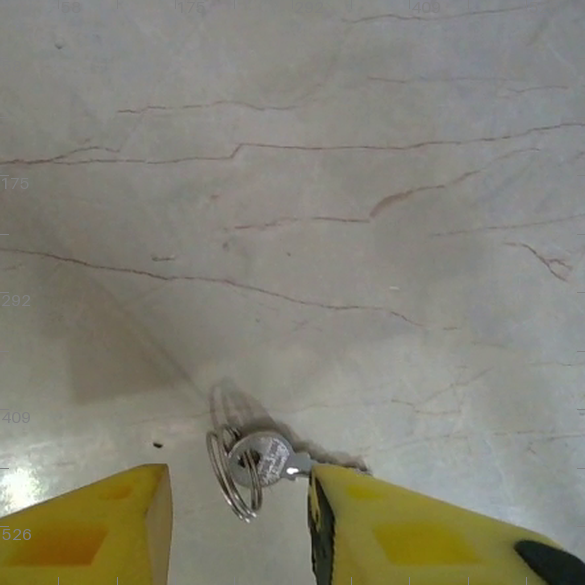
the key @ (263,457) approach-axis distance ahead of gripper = 3 centimetres
